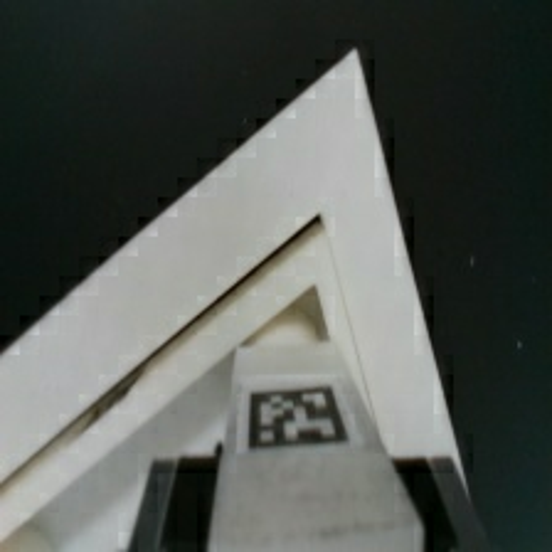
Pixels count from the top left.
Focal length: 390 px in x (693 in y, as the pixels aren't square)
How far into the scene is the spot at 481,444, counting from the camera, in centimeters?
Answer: about 14.7 cm
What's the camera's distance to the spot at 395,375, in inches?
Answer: about 4.6 in
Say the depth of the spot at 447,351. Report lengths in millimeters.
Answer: about 145 mm
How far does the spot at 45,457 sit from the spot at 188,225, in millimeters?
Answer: about 65 mm
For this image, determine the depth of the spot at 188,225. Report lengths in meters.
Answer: about 0.120 m
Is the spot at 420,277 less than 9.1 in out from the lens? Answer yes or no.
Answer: yes
